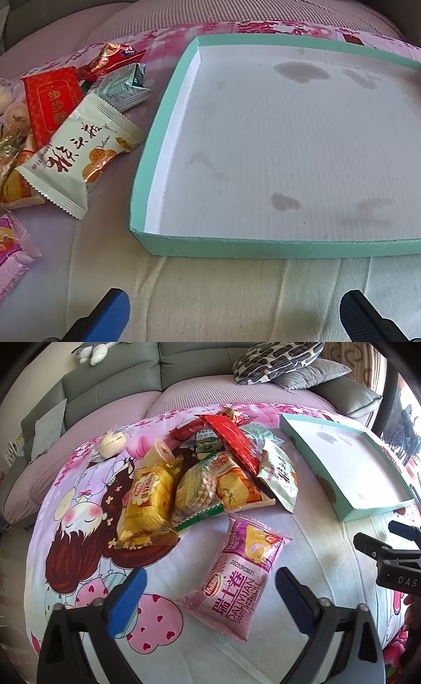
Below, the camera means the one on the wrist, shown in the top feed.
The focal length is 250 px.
From this vantage point, how far off is the teal tray @ x=310, y=247? Tell me briefly.
=> It's 10.8 cm away.
What distance separates the spot at x=115, y=257 from the camera? Tell me briefly.
=> Approximately 13.9 cm.
Tell me whether the spot at x=97, y=118 is closer to the camera than the spot at x=294, y=261. True or false?
=> False
the camera and the spot at x=258, y=212 less than 30 cm apart? True or false?
=> True
Distance between the spot at x=294, y=261 and the teal tray @ x=310, y=247 please
Tell me briefly.
=> ~1.9 cm
Find the distance between the spot at x=317, y=36 and the camera. Tell me briefly.
=> The camera is 30.1 cm from the spot at x=317, y=36.
Is the spot at x=333, y=224 nearer to the point the photo was taken from than the spot at x=44, y=228? True or false?
=> True
